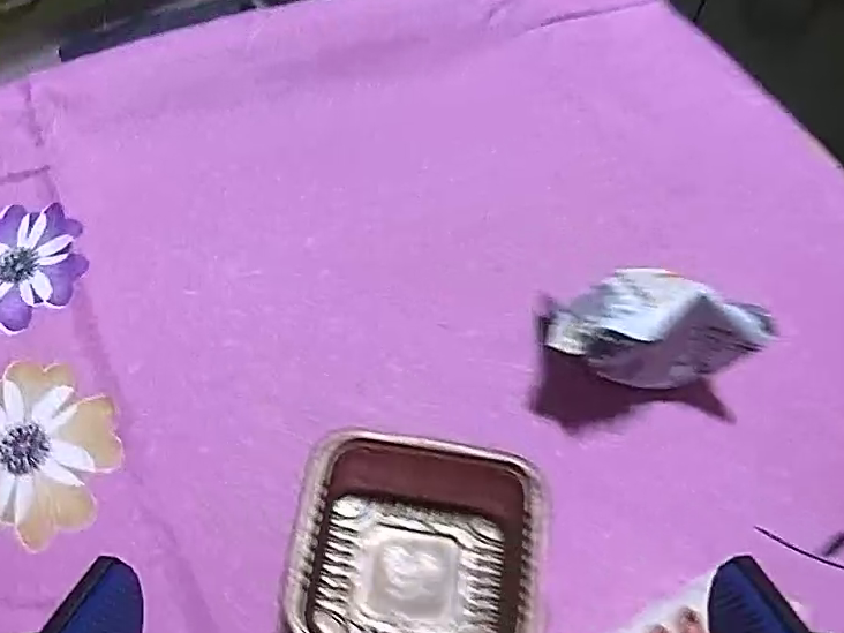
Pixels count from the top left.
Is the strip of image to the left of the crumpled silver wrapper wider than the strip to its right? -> Yes.
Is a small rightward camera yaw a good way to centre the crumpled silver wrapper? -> Yes.
